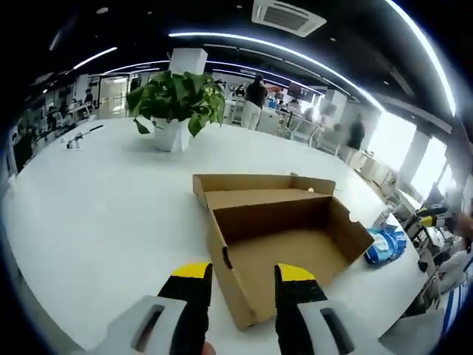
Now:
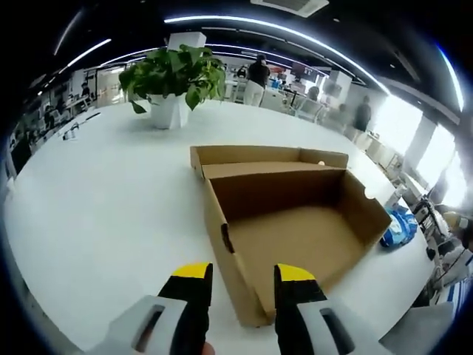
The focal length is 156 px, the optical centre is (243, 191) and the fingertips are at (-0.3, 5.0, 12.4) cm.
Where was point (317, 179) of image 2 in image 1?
[306, 205]
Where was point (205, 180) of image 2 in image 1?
[209, 210]
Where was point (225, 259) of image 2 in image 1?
[224, 275]
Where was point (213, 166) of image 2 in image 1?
[214, 194]
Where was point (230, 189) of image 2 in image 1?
[229, 216]
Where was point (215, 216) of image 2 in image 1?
[216, 241]
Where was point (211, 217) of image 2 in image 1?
[213, 240]
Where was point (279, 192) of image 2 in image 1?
[272, 218]
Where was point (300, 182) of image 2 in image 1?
[290, 209]
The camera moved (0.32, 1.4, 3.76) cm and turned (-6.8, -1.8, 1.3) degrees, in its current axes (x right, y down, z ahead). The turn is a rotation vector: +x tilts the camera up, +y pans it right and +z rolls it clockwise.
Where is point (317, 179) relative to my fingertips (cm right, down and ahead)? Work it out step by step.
Match in image 1: (306, 205)
Lens distortion: small
Corrected for the turn = (306, 205) rotated by (6.8, 1.8, -1.3) degrees = (312, 185)
Disparity in y = 185 - 179 = 6 px, too small to triangulate
Depth ≈ 26.7 cm
Right of the camera ≈ 13.8 cm
Down from the camera ≈ -2.3 cm
From the fingertips = (right, down, depth) - fingertips = (13.8, -2.3, 26.7) - (-0.3, 5.0, 12.4) = (14.1, -7.3, 14.3) cm
Between the fingers? no
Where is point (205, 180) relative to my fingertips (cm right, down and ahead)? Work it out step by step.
Match in image 1: (209, 210)
Lens distortion: small
Corrected for the turn = (209, 210) rotated by (6.8, 1.8, -1.3) degrees = (215, 192)
Disparity in y = 192 - 180 = 12 px
Pixels from centre = 192 - 191 = 1 px
Depth = (focal length · move down - pixels from centre · move ahead) / disparity = (156 · 1.4 - 1 · 3.76) / 12 = (218.4 - 3.76) / 12 = 214.64 / 12 = 17.9 cm
Right of the camera = (x - centre x) · depth / focal length = (205 - 243) · 17.9 / 156 = -4.4 cm
Down from the camera = (y - centre y) · depth / focal length = (180 - 191) · 17.9 / 156 = -1.3 cm
From the fingertips = (right, down, depth) - fingertips = (-4.4, -1.3, 17.9) - (-0.3, 5.0, 12.4) = (-4.1, -6.3, 5.5) cm
Between the fingers? no
